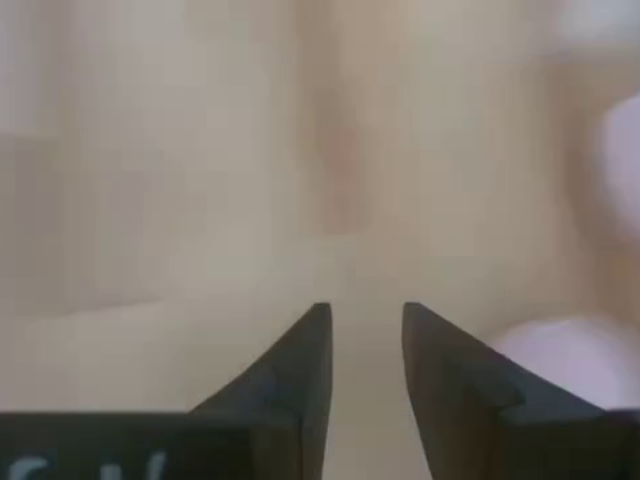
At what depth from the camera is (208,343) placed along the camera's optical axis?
17.7 centimetres

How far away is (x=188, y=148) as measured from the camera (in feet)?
0.627

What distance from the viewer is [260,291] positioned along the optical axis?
18.5 centimetres

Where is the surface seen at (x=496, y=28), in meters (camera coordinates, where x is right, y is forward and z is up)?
(0.097, 0.234, 0.116)

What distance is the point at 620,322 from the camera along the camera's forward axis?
0.698 feet

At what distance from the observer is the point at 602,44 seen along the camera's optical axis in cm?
24.5

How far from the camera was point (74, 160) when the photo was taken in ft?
0.595

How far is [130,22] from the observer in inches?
7.77

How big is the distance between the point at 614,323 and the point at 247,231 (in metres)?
0.187

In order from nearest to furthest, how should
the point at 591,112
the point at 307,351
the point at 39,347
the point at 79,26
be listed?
the point at 307,351
the point at 39,347
the point at 79,26
the point at 591,112

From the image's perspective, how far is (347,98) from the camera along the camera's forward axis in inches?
8.25

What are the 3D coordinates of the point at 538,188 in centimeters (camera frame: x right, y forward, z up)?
(11.3, 21.9, 2.7)

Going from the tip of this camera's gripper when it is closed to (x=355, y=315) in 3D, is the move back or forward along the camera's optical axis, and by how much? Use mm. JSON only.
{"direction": "forward", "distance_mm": 81}

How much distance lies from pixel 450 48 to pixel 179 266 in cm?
17.6

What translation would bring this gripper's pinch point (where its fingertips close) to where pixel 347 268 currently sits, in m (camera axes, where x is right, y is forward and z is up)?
(-0.001, 0.084, 0.006)

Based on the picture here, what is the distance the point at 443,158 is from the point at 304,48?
87mm

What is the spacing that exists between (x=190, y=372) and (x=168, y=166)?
8.7 centimetres

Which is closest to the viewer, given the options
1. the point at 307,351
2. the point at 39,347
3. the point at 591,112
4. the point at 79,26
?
the point at 307,351

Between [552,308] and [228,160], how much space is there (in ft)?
0.558

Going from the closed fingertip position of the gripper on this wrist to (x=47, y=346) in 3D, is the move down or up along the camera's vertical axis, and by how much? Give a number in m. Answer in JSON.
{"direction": "down", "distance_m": 0.022}

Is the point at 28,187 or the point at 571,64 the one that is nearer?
the point at 28,187

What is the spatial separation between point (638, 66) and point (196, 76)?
250mm

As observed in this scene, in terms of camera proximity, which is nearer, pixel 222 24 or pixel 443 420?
pixel 443 420

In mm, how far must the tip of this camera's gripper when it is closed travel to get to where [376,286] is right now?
86

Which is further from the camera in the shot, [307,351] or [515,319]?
[515,319]

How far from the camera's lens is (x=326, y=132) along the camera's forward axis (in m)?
0.204

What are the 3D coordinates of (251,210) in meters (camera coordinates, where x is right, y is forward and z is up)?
(-0.030, 0.191, 0.013)
